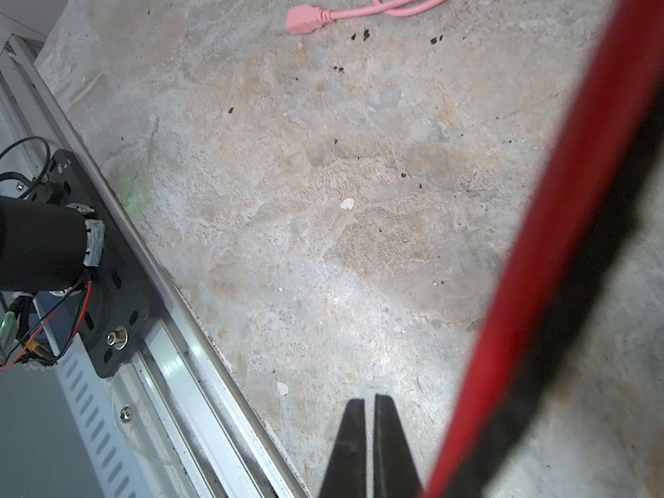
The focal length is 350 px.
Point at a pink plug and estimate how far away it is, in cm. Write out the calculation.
Pixel: (302, 20)
Opposite edges: (284, 24), (330, 12)
Apparent size = √((330 - 284)² + (24 - 12)²) = 48 px
Actual size ≈ 3.4 cm
Depth = focal length × actual size / apparent size = 350 × 3.4 / 48 = 24.8 cm
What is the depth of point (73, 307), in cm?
27.4
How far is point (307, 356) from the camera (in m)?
0.21
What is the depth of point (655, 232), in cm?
15.2
